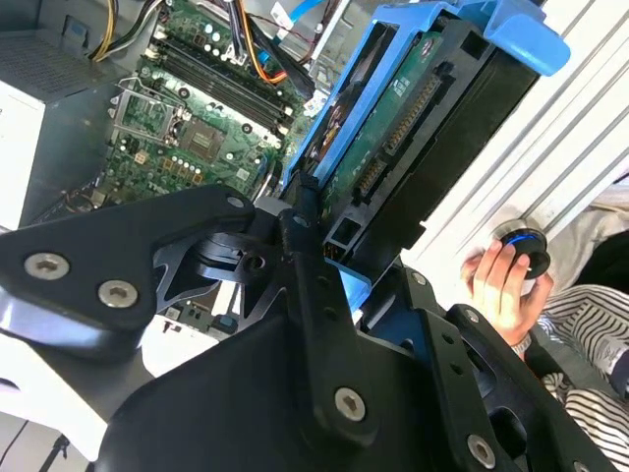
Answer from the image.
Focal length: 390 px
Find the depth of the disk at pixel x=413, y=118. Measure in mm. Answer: 112 millimetres
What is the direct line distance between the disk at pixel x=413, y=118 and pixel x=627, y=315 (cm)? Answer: 81 centimetres
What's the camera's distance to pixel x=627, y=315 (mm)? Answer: 688 millimetres
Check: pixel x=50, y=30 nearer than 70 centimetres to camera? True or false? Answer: true
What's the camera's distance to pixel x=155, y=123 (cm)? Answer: 43 centimetres
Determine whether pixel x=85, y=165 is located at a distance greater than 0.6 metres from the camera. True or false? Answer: false
